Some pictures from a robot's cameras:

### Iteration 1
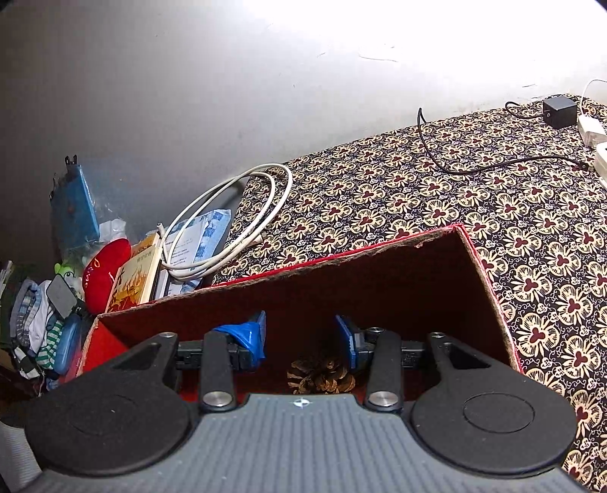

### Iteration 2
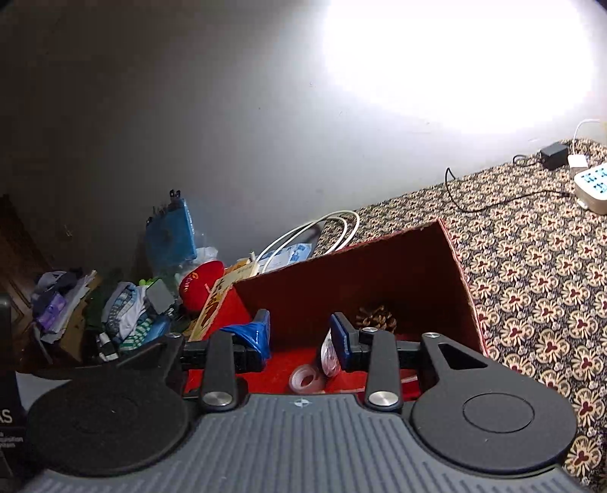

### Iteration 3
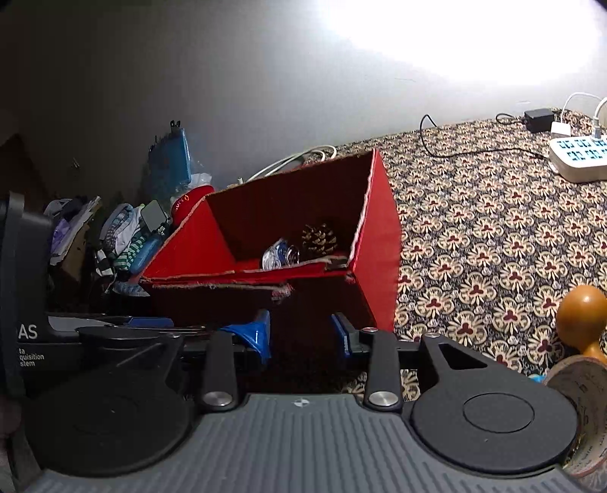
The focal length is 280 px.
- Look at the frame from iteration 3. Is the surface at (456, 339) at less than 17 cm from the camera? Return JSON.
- {"result": false}
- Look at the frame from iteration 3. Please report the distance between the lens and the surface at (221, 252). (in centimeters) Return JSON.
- {"result_cm": 45.8}
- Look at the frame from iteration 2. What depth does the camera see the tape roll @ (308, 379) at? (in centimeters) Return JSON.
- {"result_cm": 33.5}
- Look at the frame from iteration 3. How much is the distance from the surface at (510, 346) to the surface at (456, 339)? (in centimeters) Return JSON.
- {"result_cm": 5.4}
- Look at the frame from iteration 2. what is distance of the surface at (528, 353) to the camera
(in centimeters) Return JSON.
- {"result_cm": 20.7}
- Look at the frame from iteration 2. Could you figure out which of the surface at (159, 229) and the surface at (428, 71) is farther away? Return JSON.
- {"result": "surface at (159, 229)"}
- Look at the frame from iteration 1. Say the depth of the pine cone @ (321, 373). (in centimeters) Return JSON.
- {"result_cm": 18.4}
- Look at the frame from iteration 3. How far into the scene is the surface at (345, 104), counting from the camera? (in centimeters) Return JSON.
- {"result_cm": 61.1}
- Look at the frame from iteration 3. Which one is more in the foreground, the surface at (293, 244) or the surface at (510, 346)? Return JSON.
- {"result": "surface at (510, 346)"}
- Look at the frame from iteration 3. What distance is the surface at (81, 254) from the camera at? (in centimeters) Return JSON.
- {"result_cm": 87.0}
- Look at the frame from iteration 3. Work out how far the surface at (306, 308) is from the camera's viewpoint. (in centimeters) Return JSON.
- {"result_cm": 22.3}
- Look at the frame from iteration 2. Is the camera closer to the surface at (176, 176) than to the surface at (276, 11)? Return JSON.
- {"result": false}
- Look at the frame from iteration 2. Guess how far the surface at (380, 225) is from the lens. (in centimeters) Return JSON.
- {"result_cm": 56.8}
